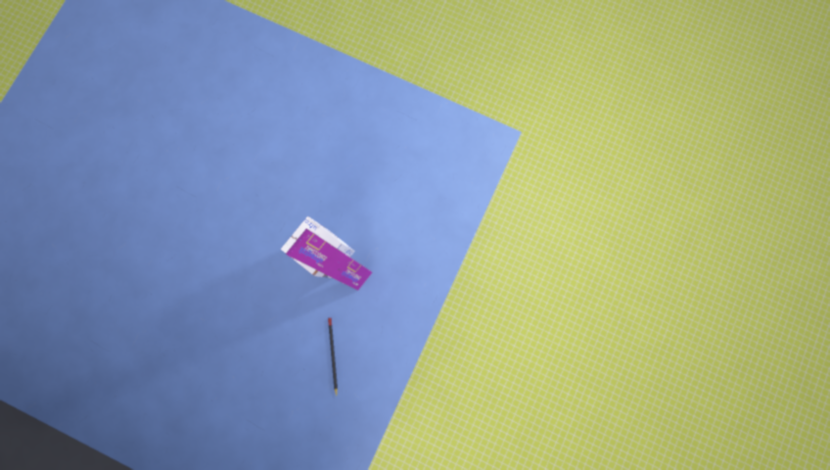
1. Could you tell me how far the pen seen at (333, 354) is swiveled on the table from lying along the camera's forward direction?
6°
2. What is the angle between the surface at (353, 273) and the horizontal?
72°
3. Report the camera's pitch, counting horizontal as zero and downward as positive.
83°
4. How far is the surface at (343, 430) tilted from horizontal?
0°
